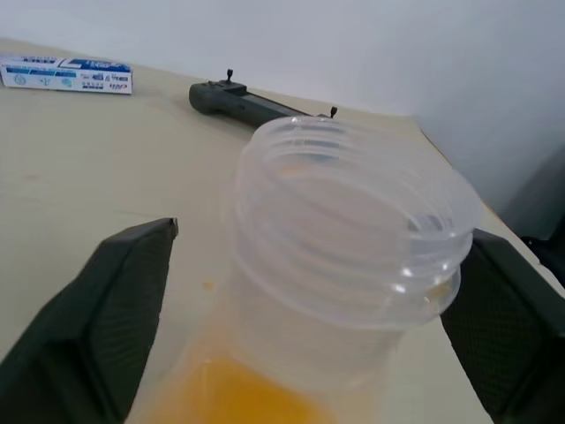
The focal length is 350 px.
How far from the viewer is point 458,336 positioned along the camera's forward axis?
0.263 feet

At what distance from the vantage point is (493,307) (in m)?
0.069

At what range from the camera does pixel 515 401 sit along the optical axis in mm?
65

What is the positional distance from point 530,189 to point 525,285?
0.999 m

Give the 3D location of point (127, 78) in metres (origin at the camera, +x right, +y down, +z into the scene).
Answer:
(-0.220, -0.194, 0.506)

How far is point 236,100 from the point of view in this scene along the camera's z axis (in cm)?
49.9

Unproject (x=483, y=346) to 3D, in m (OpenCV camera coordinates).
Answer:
(0.043, 0.029, 0.073)

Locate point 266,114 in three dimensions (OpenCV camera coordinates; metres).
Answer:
(-0.017, -0.135, 0.490)

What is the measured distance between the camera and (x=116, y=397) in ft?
0.211

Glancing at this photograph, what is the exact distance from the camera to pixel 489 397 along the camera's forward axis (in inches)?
2.80

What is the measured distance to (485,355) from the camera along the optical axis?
7.2cm

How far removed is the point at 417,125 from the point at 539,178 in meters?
0.371

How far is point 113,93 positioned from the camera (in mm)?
506

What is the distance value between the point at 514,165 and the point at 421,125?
0.275 m

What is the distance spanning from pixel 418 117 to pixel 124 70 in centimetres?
59.0

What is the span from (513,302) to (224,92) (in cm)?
49.6

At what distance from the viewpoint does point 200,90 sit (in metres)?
0.504
